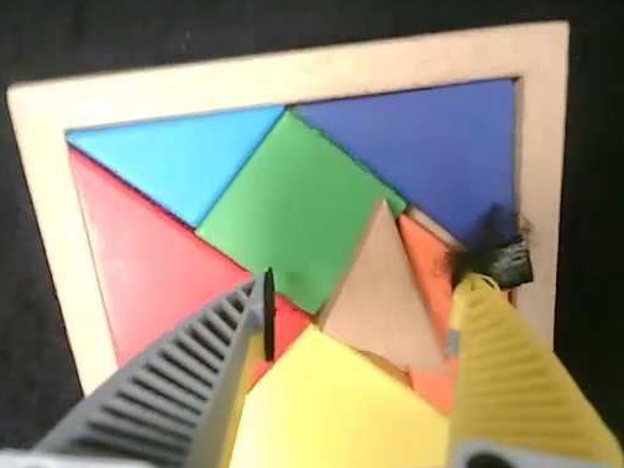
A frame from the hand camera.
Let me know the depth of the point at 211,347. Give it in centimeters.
I'd say 10cm.
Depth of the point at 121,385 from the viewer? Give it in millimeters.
I'd say 91mm.
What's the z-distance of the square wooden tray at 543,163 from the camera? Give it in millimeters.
Depth: 130mm.
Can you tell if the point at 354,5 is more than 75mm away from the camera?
Yes.
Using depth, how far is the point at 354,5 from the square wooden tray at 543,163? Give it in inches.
Looks like 2in.
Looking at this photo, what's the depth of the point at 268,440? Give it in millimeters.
About 150mm from the camera.
